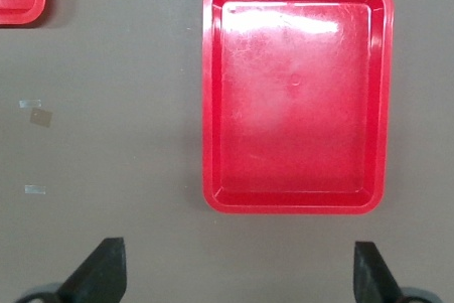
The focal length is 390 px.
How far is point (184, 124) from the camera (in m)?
0.580
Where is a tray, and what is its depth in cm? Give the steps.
Position in the image: (297, 52)
Edge pixels: (203, 95), (387, 99)
Span in pixels = √((387 - 203)² + (99 - 95)²) = 184 px
Actual span ≈ 26.3 cm
Distance = focal length × actual span / span in pixels = 390 × 26.3 / 184 = 55.7 cm
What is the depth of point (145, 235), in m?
0.599
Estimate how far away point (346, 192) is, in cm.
59.6
